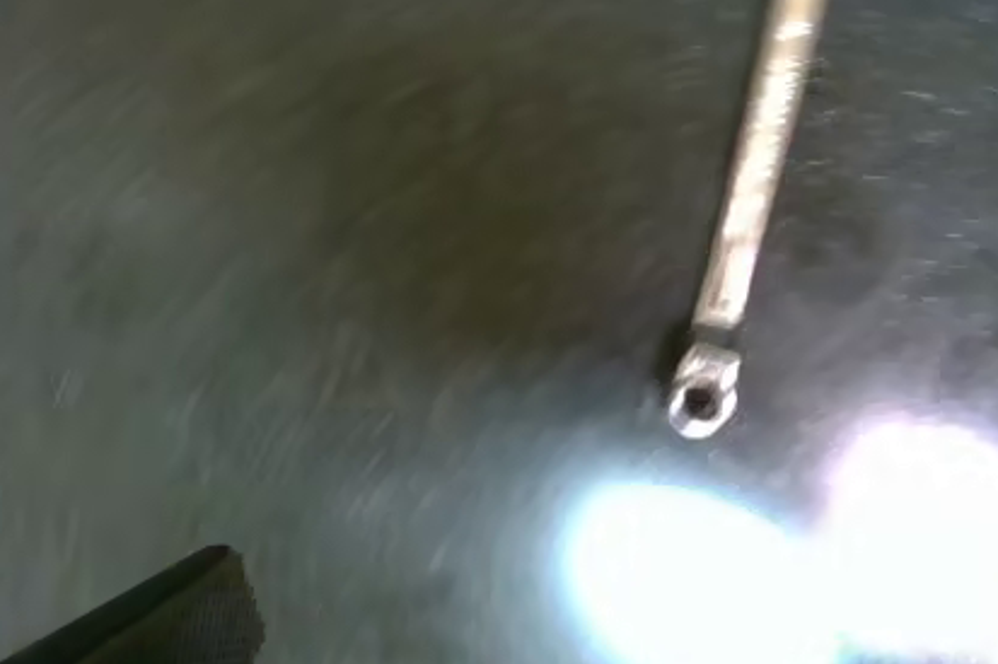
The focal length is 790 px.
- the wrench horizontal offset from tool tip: 19 mm right.
